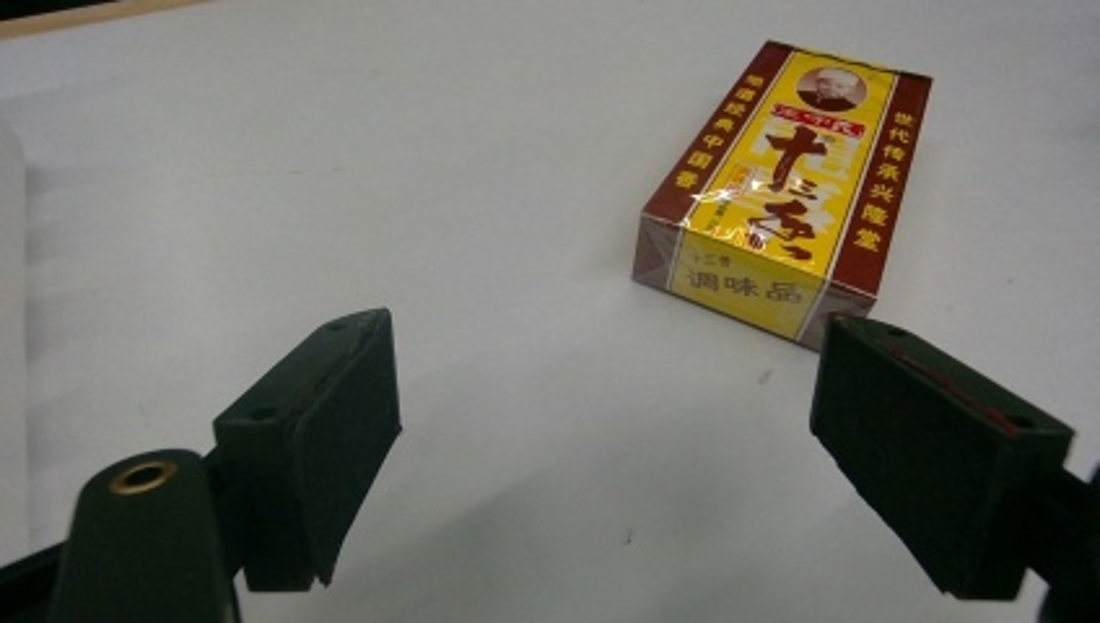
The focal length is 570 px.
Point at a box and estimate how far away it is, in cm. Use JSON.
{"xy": [769, 214], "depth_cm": 14.3}
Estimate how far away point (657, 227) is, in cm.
14.3
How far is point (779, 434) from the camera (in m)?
0.129
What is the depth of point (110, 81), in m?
0.234
